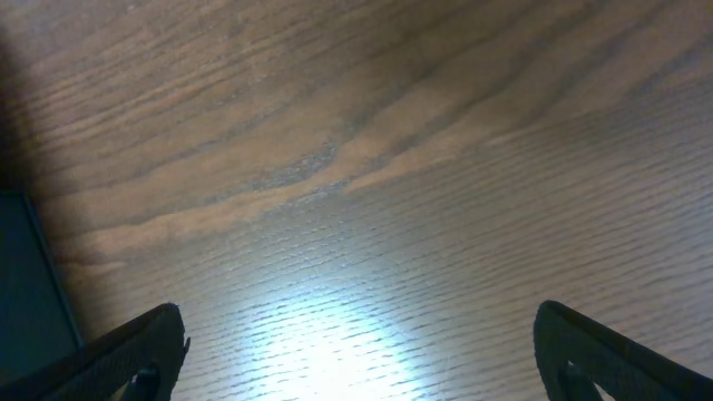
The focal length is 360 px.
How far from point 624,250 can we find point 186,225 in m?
0.230

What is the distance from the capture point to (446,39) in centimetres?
17.6

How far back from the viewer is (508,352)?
0.187 m

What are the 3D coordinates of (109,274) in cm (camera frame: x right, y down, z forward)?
(-14.8, 4.6, 21.8)

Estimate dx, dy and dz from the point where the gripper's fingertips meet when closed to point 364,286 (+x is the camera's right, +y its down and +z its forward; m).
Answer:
(0.006, 0.012, 0.100)

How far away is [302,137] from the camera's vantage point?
0.629ft

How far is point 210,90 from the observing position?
0.645ft

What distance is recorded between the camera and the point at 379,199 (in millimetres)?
189

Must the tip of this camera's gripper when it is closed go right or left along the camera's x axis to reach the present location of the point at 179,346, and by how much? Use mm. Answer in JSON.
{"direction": "left", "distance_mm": 46}

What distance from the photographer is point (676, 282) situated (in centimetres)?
17.2

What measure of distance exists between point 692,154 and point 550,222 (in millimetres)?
68

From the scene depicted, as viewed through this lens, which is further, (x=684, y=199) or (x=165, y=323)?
(x=684, y=199)

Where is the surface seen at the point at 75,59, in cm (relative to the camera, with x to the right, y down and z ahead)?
(-16.1, -8.1, 20.7)

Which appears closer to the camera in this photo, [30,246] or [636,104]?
[636,104]

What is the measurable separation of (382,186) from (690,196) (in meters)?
0.144

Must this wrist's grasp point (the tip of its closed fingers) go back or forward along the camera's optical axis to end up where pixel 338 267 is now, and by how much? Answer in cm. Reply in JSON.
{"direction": "forward", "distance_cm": 10.1}

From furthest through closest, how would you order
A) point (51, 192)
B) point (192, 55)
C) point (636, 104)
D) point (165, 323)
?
point (51, 192), point (192, 55), point (636, 104), point (165, 323)

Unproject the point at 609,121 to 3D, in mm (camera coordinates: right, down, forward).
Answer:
(121, -36, 169)

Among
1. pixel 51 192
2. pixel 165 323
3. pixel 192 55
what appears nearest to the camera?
pixel 165 323

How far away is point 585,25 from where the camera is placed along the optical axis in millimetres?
167

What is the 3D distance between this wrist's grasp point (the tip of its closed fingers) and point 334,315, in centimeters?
10.9

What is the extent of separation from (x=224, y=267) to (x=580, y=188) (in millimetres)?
192

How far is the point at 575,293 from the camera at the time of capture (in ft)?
0.588

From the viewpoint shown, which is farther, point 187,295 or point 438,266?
point 187,295

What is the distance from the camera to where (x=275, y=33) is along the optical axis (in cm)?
18.8

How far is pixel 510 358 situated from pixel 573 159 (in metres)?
0.106

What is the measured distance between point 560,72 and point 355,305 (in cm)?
15.5
